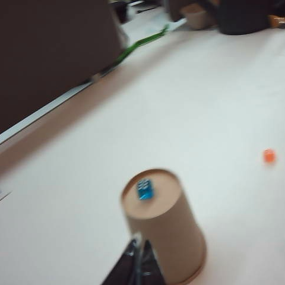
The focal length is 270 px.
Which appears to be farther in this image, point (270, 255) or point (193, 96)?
point (193, 96)

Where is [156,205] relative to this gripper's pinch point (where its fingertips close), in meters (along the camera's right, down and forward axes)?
(0.012, 0.012, 0.118)

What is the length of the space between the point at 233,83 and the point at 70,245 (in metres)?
0.387

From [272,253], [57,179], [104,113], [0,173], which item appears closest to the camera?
[272,253]

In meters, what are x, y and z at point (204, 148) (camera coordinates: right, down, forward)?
(0.089, 0.008, 0.385)

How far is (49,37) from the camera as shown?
1.788ft

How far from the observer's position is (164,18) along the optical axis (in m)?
0.951

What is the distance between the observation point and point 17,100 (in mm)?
539

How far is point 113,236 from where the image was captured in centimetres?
31.3

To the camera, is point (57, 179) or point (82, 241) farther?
point (57, 179)

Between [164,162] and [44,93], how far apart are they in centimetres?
32.4

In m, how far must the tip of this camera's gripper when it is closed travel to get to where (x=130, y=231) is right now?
0.146

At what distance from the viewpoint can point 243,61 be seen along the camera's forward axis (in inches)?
21.91

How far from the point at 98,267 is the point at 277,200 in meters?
0.206

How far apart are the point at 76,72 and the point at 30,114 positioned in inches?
5.32

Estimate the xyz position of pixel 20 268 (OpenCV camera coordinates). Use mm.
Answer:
(-136, 141, 316)

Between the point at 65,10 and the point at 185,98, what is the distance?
11.68 inches

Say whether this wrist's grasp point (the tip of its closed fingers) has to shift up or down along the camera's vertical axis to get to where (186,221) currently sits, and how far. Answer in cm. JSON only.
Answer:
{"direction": "down", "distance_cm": 3.0}

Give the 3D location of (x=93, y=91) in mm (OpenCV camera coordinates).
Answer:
(-114, -119, 638)

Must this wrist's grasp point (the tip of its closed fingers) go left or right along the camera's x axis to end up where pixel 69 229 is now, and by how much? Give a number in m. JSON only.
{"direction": "left", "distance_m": 0.087}

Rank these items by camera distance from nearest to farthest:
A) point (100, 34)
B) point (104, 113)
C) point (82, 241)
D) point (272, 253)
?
point (272, 253) < point (82, 241) < point (104, 113) < point (100, 34)

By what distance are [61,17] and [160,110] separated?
0.899 ft

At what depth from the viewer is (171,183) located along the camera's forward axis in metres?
0.226

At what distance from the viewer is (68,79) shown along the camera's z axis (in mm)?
604

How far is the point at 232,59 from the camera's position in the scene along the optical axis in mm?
580

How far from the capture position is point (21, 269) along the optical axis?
12.33 inches

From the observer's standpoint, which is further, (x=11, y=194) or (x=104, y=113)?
(x=104, y=113)
